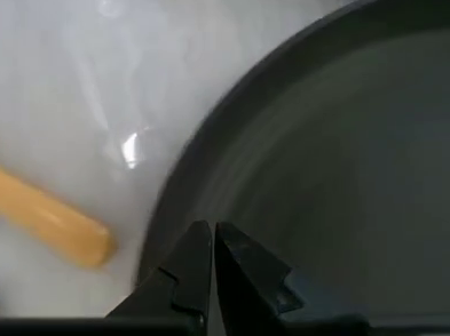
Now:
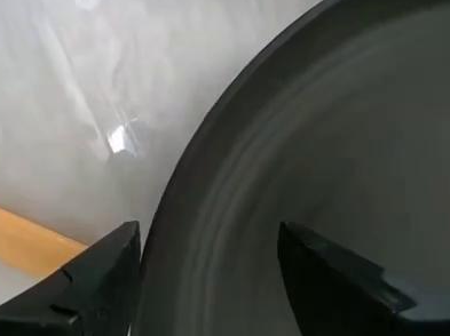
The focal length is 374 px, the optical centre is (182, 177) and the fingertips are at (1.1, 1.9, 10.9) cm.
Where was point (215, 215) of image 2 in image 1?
[211, 213]
